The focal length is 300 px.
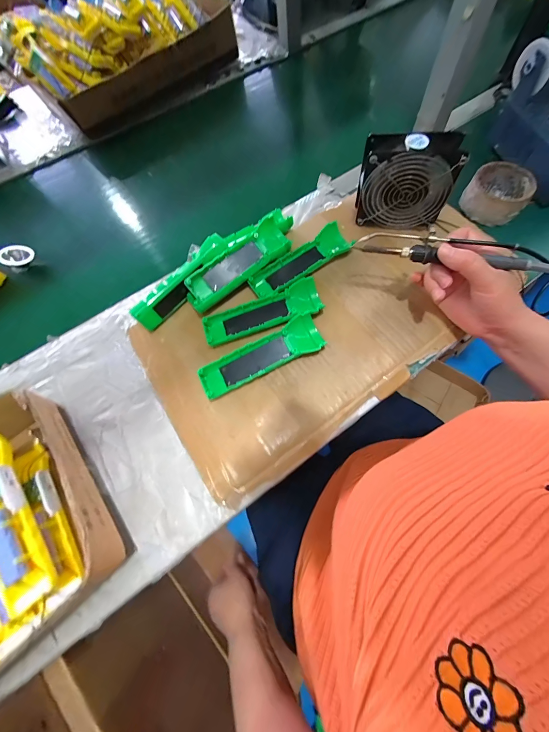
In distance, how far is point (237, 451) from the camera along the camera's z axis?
0.365m

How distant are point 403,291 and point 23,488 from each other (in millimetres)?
500

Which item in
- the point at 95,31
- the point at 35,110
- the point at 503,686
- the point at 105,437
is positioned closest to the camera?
the point at 503,686

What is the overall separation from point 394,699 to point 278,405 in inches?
9.87

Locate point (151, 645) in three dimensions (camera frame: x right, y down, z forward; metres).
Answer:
(-0.194, 0.438, 0.534)

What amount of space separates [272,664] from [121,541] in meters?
0.232

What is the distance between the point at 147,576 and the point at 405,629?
10.83 inches

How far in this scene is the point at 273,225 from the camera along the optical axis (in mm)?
419

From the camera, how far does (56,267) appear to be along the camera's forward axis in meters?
0.510

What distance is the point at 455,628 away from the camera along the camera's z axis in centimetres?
15.1

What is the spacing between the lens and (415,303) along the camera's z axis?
1.315 ft

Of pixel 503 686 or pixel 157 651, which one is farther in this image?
pixel 157 651

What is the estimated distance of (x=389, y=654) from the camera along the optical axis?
0.547 feet

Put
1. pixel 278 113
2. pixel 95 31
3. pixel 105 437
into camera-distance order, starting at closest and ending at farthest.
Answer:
pixel 105 437 < pixel 95 31 < pixel 278 113

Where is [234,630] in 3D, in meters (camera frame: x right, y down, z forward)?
(-0.047, 0.324, 0.411)

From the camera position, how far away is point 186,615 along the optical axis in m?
0.659

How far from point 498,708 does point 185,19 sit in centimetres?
107.5

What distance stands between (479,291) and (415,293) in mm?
104

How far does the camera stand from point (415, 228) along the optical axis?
428 mm

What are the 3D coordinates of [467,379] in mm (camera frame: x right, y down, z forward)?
(672, 35, 1016)

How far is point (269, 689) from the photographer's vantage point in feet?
1.156

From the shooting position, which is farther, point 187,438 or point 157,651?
point 157,651

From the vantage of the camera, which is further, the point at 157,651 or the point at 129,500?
the point at 157,651
